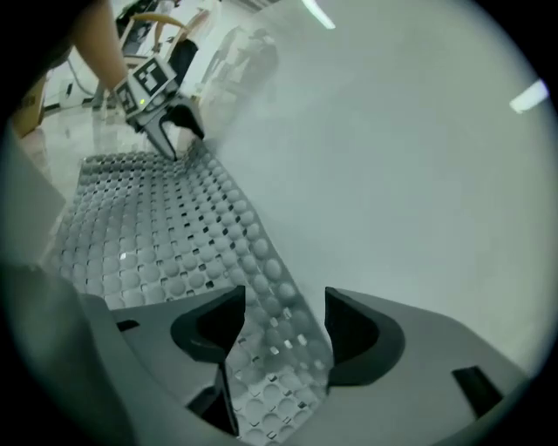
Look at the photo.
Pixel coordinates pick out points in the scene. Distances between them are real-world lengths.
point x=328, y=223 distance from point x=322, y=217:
0.9cm
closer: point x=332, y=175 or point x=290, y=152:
point x=332, y=175
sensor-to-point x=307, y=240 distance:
14.6cm
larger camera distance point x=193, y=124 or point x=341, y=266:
point x=193, y=124
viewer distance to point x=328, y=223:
13.3cm
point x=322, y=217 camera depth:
13.6cm
